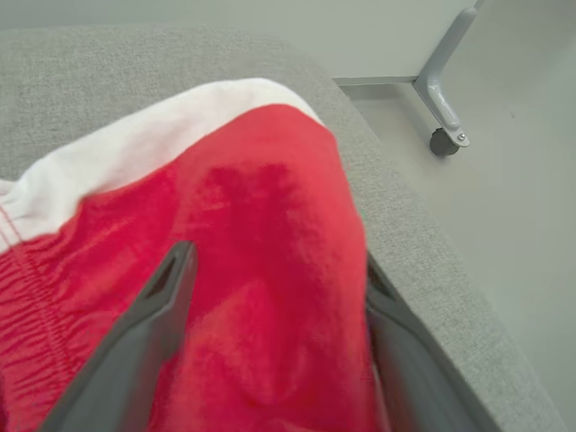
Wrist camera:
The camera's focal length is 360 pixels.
Can you estimate how far the spot at pixel (90, 59) is from the spot at pixel (466, 347), in inches?
Around 11 inches.
How much distance separates the camera from the spot at pixel (144, 173), in inches?
Depth: 5 inches.
What is the distance between the camera and the spot at pixel (466, 347), in inches?
The camera is 7 inches from the spot at pixel (466, 347).
Estimate how far from the lens the spot at pixel (226, 17) is. (Unit: inches)
The depth is 23 inches.
